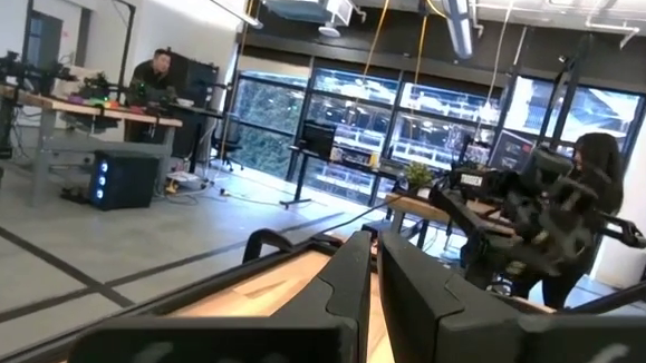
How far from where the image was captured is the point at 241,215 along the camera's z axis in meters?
3.874

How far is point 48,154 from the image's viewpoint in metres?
2.952

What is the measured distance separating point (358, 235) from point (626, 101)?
534.9 cm

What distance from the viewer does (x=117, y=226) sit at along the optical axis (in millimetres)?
2908

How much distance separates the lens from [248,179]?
5389mm

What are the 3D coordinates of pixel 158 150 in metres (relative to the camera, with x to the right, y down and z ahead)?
(-1.611, -0.302, 3.618)

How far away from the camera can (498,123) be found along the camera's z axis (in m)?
4.413

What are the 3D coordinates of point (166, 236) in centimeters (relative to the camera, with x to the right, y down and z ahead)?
(-124.0, 44.0, 292.1)

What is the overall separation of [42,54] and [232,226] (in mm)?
2381

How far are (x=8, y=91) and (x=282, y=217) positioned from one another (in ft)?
8.619

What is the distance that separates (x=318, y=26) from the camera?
17.006ft

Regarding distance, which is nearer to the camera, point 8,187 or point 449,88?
point 8,187

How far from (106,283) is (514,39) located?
192.07 inches

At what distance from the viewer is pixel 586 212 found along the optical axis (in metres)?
0.533

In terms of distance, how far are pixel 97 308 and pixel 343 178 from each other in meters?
3.480

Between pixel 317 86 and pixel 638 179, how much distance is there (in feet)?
13.331

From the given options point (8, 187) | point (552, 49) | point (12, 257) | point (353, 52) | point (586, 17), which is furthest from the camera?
point (353, 52)

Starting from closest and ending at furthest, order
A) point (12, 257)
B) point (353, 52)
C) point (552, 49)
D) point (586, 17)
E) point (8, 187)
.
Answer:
point (12, 257), point (8, 187), point (586, 17), point (552, 49), point (353, 52)

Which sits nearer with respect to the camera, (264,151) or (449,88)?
(449,88)

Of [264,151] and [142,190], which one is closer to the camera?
[142,190]

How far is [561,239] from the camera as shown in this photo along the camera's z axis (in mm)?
535

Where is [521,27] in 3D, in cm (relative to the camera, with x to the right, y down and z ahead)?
(246.4, -191.6, 434.5)

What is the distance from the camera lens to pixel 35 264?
2.112m
